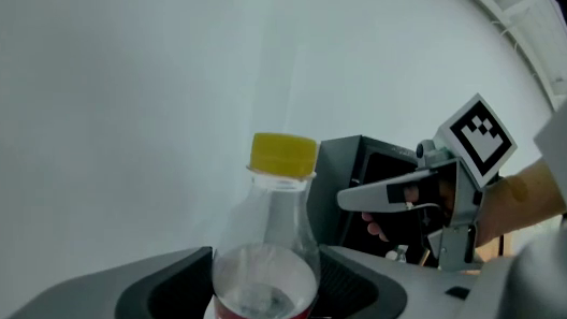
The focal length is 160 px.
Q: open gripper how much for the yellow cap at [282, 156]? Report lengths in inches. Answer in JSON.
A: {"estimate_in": 0.6}
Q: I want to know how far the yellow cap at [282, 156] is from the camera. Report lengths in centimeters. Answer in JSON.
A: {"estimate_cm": 6.1}
